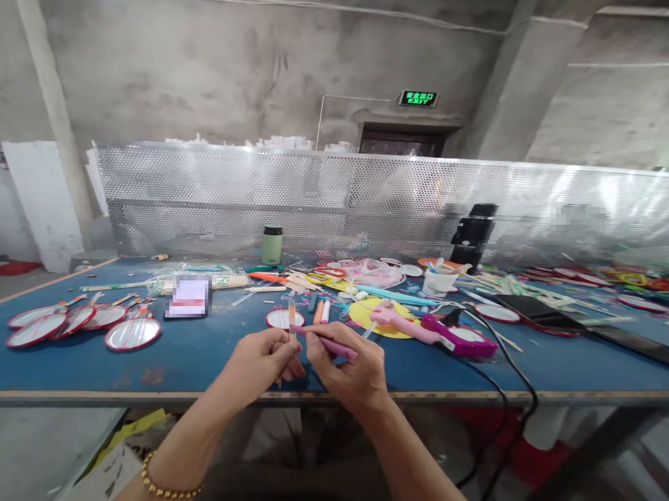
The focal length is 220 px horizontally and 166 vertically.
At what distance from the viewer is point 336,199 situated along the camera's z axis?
0.883 meters

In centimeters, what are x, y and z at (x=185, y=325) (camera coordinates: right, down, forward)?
(-26.5, 18.1, 33.5)

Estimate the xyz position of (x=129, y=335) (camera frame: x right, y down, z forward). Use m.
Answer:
(-0.316, 0.178, 0.269)

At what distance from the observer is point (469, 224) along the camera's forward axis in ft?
2.982

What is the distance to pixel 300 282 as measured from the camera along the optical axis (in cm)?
60.3

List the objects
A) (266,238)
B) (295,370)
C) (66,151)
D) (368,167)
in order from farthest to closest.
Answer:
(66,151)
(368,167)
(266,238)
(295,370)

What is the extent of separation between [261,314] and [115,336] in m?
0.243

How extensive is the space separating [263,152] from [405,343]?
81.0 cm

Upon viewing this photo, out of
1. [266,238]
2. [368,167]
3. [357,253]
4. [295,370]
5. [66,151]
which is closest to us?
[295,370]

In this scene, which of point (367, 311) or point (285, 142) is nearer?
point (367, 311)

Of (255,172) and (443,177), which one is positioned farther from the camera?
(443,177)

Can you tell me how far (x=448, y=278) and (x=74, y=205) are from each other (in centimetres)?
328.4

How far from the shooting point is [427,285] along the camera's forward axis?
2.166 feet

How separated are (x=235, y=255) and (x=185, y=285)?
39.1cm

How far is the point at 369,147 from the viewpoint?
2542mm

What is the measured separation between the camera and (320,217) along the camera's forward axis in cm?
92.5

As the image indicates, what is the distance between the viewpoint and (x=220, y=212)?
0.723m

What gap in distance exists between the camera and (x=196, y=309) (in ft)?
1.194

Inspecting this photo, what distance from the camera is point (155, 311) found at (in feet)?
1.158

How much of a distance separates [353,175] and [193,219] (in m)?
0.639

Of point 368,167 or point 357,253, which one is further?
point 357,253

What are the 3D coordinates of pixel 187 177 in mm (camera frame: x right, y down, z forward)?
(-481, -324, 626)

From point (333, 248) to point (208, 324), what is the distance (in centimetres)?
76.5
